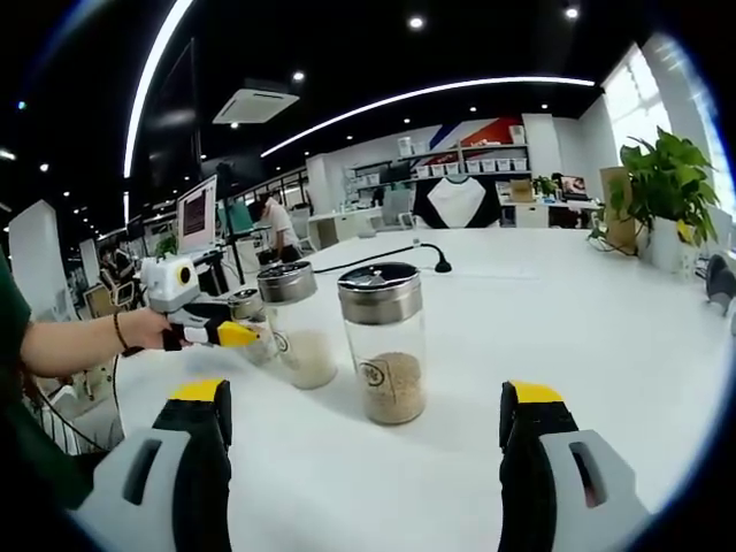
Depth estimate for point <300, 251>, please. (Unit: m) Somewhere near 2.422 m.
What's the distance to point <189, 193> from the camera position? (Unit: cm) Maybe 71.2 cm.
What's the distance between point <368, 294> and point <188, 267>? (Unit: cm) Around 27.0 cm.
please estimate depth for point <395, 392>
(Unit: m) Maybe 0.156 m.
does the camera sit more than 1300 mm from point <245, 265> yep
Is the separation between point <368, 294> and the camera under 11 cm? nope
